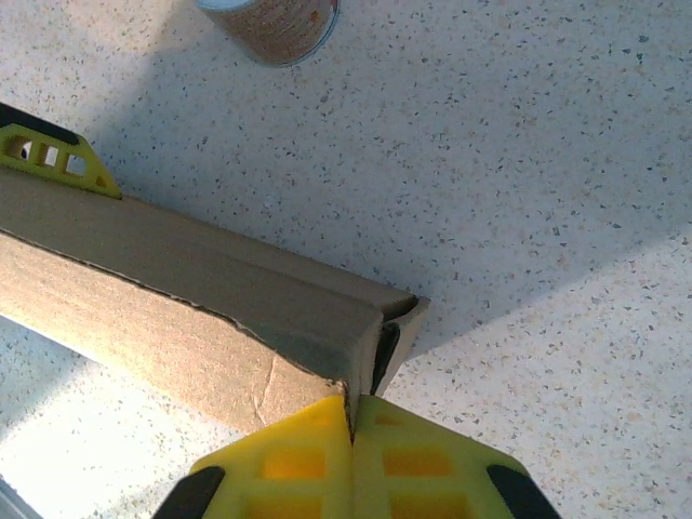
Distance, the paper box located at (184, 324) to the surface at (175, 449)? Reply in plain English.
219 millimetres or so.
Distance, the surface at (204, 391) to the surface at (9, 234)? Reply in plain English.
72 millimetres or so.
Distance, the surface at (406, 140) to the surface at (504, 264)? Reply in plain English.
89 millimetres or so.
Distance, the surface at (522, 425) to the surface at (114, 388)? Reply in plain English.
265 millimetres or so.
